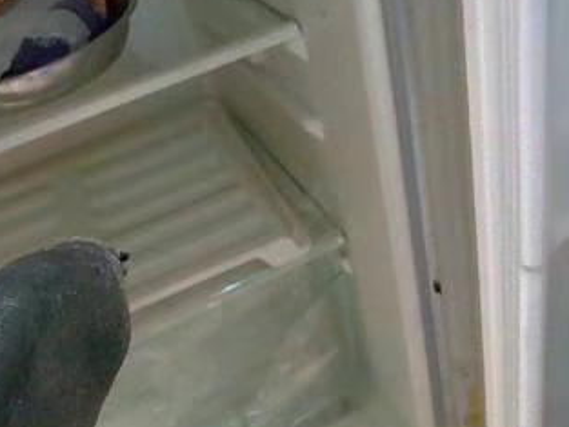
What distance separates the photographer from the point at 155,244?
0.587 metres

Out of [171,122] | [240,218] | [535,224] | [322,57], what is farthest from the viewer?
[171,122]

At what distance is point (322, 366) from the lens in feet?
2.187

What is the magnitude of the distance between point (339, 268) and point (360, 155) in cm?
14.7

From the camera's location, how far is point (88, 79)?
0.471 meters

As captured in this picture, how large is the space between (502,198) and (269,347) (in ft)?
1.108

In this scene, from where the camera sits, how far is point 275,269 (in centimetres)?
56.7

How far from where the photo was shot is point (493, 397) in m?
0.436

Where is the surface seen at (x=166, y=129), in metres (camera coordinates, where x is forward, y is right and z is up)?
(0.708, -0.112, 0.078)

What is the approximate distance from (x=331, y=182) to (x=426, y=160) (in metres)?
0.130

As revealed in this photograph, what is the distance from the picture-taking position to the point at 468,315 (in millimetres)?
462

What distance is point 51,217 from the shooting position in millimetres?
641

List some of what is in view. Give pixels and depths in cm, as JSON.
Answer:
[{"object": "foil-covered bowl", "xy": [19, 46], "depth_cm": 47.3}]

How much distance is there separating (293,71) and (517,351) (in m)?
0.248

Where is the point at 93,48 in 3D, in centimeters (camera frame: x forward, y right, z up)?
(46.4, -11.8, 10.2)

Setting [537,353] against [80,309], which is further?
[537,353]

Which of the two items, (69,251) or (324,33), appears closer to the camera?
(69,251)

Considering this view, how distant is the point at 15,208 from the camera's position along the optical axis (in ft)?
2.167
